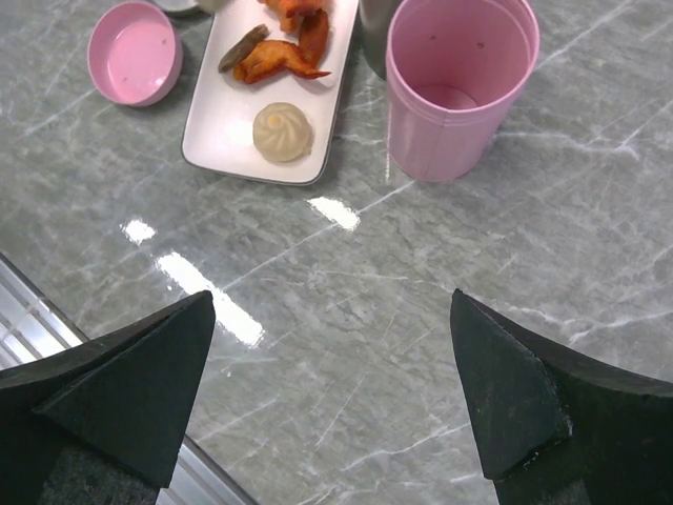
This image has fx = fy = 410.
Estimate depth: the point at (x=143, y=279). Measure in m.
Approx. 0.446 m
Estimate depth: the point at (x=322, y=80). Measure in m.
Approx. 0.441 m
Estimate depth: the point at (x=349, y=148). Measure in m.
Approx. 0.443 m
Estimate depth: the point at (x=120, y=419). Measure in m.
Approx. 0.089 m
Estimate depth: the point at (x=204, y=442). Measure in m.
Approx. 0.416 m
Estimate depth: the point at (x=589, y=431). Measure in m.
Approx. 0.063 m
